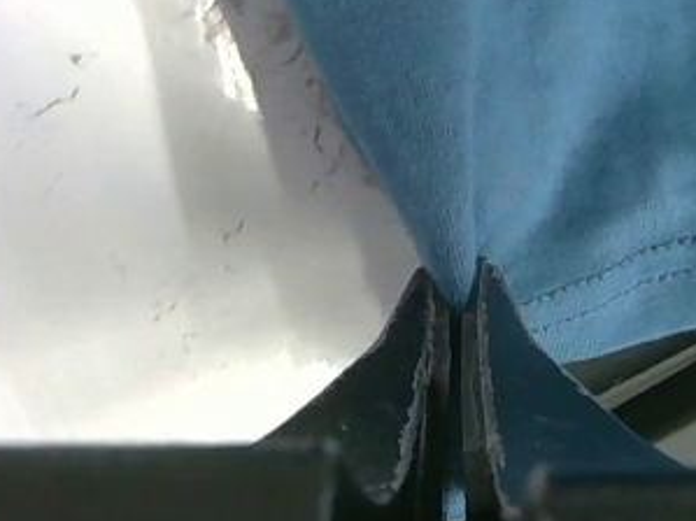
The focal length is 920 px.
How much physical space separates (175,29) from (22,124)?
0.077 ft

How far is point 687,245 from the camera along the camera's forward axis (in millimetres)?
179

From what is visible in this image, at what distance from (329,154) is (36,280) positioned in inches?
1.81

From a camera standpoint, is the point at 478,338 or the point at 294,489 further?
the point at 478,338

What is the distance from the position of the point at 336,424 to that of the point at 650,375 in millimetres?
141

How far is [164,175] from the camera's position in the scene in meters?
0.136

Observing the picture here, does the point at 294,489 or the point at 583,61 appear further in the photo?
the point at 583,61

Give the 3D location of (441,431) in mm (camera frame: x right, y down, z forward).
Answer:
(9, 16, 88)

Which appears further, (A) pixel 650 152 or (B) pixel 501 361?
(A) pixel 650 152

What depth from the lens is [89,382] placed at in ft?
0.474

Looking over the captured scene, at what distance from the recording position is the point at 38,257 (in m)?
0.133

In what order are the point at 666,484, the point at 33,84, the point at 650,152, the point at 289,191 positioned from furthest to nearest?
the point at 650,152, the point at 289,191, the point at 33,84, the point at 666,484

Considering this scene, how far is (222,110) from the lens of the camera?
0.135 metres

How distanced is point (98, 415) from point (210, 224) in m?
0.034

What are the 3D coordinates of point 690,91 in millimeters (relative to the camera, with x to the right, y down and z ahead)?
(66, -32, 168)

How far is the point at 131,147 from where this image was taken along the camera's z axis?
0.433 ft

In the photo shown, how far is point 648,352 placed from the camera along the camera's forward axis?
204mm

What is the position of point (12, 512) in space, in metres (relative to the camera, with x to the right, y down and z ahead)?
(-0.012, 0.009, 0.036)

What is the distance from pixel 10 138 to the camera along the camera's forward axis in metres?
0.125

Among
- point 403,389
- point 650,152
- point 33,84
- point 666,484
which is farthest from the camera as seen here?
point 650,152

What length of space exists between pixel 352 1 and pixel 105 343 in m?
0.062

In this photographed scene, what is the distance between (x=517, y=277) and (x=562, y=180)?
0.77 inches

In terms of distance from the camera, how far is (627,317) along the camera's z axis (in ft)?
0.592
